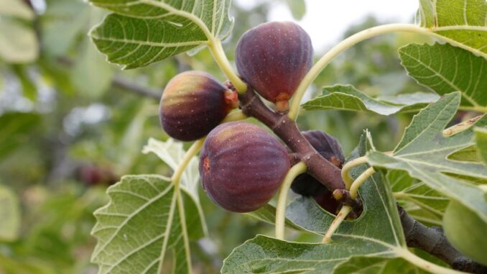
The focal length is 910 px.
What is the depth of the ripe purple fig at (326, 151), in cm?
45.3
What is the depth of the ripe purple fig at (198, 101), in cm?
44.8
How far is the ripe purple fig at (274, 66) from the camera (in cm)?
43.6
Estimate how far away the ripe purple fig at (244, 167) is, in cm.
41.5
